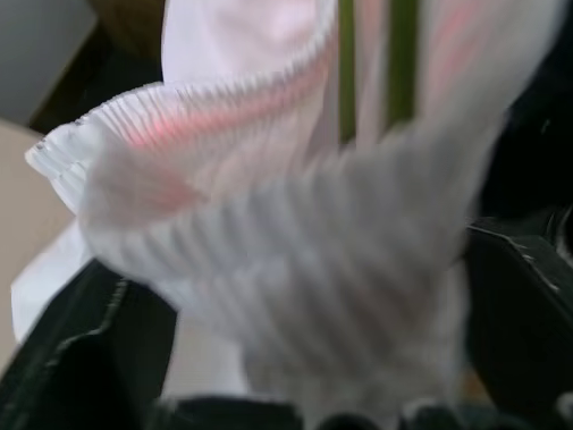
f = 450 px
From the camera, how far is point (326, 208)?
6.9 cm from the camera.

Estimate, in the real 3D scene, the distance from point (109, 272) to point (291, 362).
I'd say 3.0 cm.

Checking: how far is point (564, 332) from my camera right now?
6.2 cm or so.

